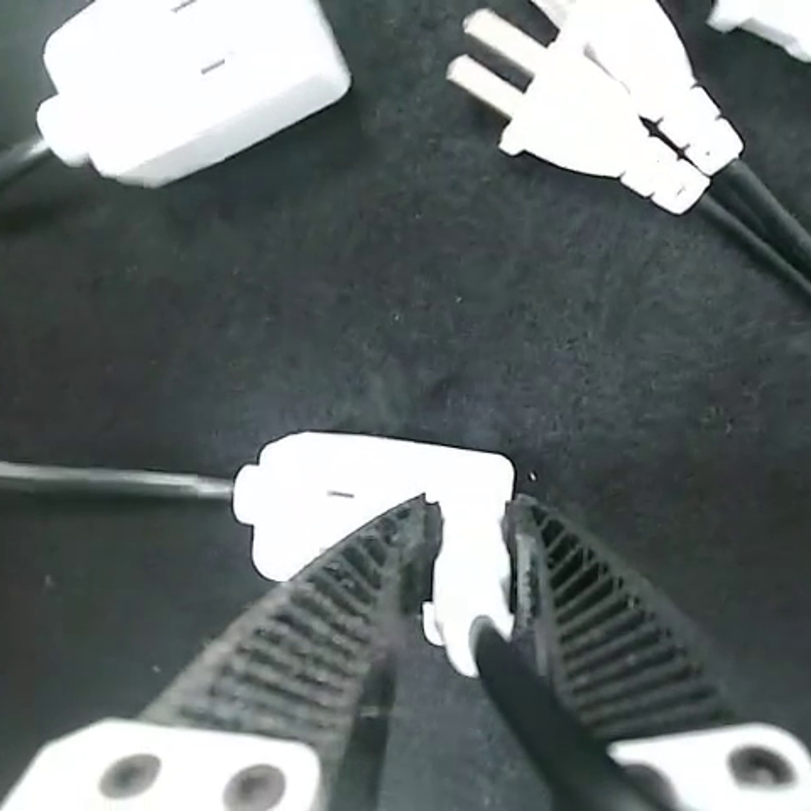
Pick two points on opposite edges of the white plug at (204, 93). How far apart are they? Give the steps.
Real span ≈ 5.2 cm
Edge pixels: (58, 93), (343, 93)
Span in pixels = 343 - 58 = 285 px
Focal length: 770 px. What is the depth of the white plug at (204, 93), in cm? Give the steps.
Distance from the camera = focal length · real span / span in pixels = 770 · 5.2 / 285 = 14.0 cm
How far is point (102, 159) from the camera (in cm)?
14.4
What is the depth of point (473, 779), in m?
0.17
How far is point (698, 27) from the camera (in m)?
0.15
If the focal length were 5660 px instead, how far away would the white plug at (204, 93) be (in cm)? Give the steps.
Distance from the camera = focal length · real span / span in pixels = 5660 · 5.2 / 285 = 103.3 cm
